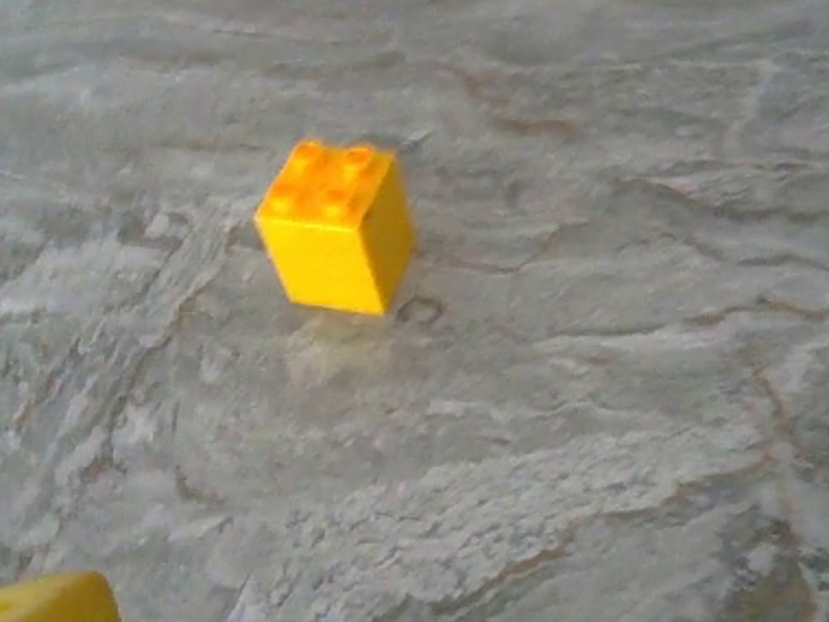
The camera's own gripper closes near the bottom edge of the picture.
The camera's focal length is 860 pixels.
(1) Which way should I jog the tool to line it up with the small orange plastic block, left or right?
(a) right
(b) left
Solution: (b)
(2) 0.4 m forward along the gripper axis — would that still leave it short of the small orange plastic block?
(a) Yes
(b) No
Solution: (b)
